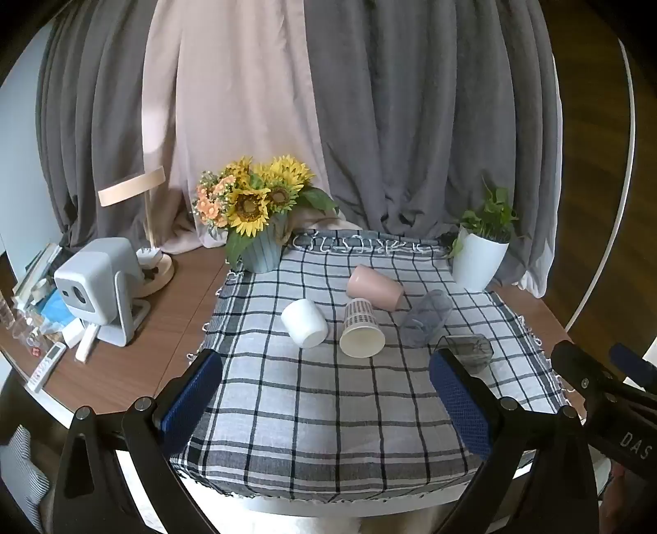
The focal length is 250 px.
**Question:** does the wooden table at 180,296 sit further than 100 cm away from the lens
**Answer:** No.

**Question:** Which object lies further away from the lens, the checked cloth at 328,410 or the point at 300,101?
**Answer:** The point at 300,101.

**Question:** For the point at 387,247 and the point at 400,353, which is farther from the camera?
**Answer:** The point at 387,247.

